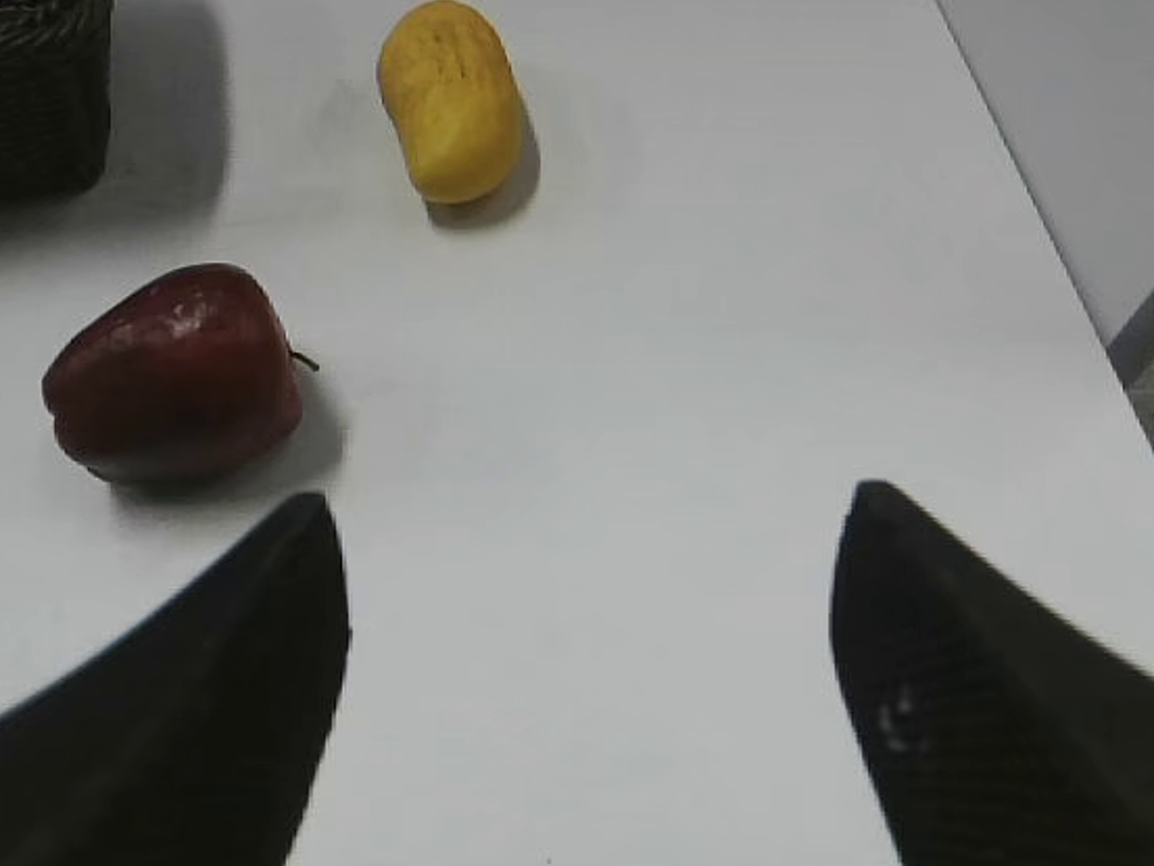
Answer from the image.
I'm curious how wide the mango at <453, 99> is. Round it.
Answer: It measures about 6cm.
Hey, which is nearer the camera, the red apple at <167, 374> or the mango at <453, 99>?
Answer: The closer one is the red apple.
